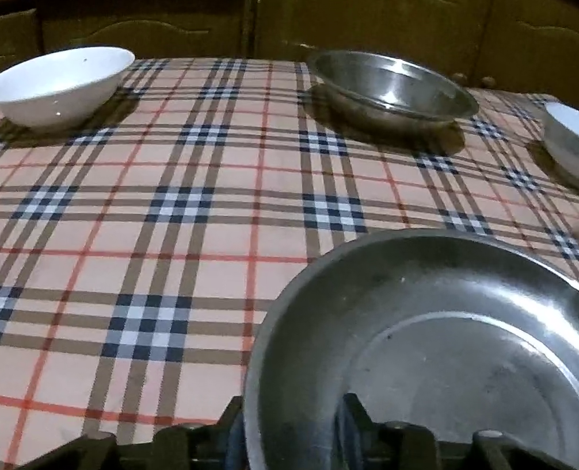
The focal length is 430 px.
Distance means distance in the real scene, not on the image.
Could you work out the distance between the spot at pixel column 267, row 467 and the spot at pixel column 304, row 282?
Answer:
8.0 centimetres.
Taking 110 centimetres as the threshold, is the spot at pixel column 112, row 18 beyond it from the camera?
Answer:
Nope.
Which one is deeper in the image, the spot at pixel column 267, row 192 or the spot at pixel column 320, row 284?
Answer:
The spot at pixel column 267, row 192.
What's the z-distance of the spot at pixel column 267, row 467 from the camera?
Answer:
11.4 centimetres.
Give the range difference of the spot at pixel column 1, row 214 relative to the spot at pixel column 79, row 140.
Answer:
-8.0 centimetres.
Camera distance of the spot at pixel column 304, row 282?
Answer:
17.6 centimetres.
